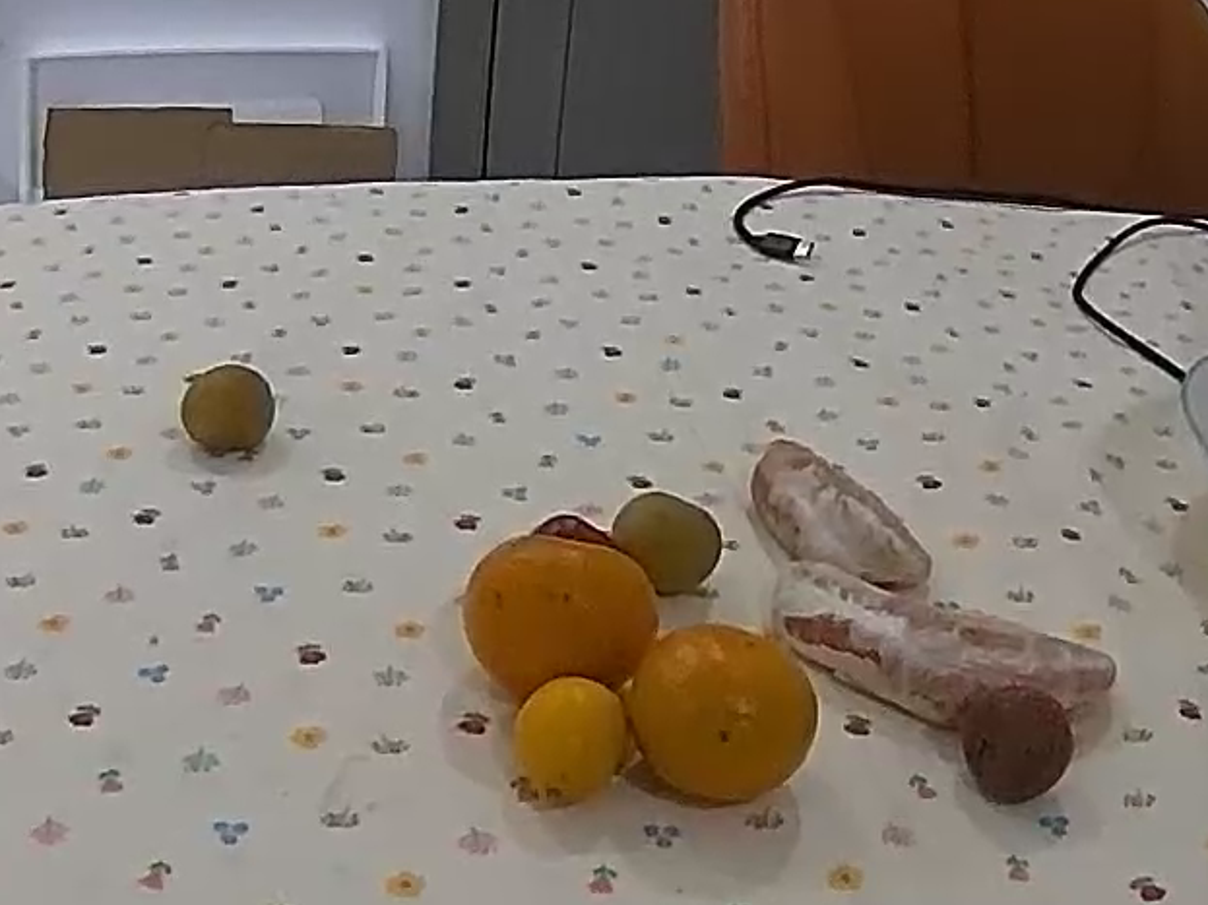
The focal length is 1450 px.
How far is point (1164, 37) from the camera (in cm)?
88.4
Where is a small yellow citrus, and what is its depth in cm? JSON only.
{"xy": [567, 737], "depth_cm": 29.9}
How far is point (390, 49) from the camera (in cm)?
170.5
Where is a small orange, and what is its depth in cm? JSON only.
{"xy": [718, 702], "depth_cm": 29.6}
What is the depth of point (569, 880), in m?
0.29
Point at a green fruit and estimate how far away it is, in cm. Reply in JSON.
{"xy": [223, 405], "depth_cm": 40.9}
